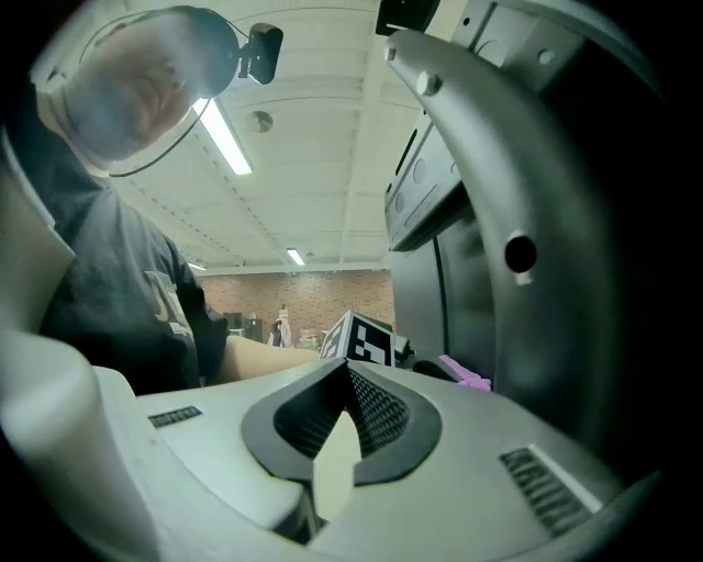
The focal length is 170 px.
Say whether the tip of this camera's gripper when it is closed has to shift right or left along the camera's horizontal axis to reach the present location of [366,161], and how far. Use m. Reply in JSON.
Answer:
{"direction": "right", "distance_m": 0.219}

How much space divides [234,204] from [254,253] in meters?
2.234

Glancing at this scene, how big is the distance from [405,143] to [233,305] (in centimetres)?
543.0

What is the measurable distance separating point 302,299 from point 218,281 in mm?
2908

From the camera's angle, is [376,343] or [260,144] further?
[260,144]

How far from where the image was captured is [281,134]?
1263mm

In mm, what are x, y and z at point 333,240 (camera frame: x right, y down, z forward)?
(-332, -834, 3662)

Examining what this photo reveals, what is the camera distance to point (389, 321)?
4.318 metres

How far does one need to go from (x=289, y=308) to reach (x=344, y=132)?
4093 millimetres

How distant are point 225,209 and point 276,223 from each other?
0.918 meters

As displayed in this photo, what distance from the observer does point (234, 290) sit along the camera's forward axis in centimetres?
442.3

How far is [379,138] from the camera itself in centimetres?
138.9

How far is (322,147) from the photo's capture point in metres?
1.479

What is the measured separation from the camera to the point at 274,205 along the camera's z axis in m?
2.363

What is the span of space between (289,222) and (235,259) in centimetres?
257.0

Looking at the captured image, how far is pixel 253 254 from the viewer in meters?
4.166

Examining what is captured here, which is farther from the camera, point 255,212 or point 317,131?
point 255,212

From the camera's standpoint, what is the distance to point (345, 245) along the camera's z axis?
382.4 centimetres

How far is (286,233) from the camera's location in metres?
3.225

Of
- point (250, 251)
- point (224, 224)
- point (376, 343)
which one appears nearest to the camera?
point (376, 343)

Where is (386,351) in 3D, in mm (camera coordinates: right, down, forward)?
(38, 73, 154)

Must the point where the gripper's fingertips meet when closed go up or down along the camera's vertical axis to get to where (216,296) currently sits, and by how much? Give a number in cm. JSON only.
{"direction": "down", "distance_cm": 53.8}

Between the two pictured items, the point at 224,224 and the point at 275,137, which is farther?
the point at 224,224

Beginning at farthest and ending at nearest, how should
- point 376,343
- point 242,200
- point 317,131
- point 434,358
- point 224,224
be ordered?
point 224,224 → point 242,200 → point 317,131 → point 434,358 → point 376,343

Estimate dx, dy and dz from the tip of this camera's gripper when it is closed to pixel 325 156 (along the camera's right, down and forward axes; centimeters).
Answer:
(-24.2, -140.9, 149.0)

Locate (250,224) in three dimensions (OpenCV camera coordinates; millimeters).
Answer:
(-1724, -951, 2626)

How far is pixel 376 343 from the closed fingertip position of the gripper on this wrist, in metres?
0.060
